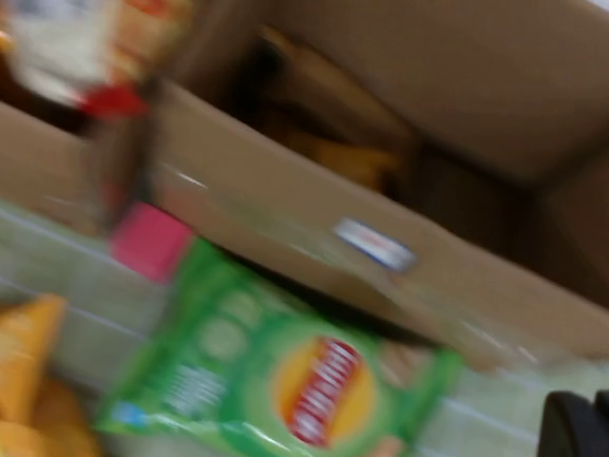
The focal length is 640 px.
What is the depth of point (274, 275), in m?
0.441
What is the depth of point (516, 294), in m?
0.325
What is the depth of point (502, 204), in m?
0.545
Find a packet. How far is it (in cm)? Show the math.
Pixel: (320, 401)
Endpoints: (156, 336), (410, 450)
Size in the image = √((410 - 156)² + (450 - 336)²) = 278 px
Real size ≈ 17.9 cm
Depth = focal length · real size / size in the image = 640 · 17.9 / 278 = 41.2 cm
